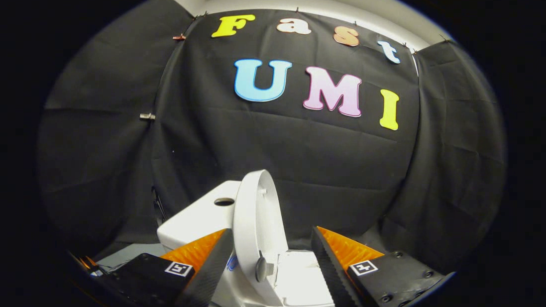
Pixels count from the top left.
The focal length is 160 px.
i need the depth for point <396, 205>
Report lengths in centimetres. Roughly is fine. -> 92 cm from the camera.
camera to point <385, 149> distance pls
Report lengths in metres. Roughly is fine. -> Roughly 0.87 m from the viewpoint.
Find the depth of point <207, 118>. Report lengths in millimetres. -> Approximately 837 mm.
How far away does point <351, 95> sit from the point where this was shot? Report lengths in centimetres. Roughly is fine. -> That's 84 cm.
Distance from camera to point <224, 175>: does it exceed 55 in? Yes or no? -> no
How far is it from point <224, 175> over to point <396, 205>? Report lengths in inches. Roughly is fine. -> approx 50 in
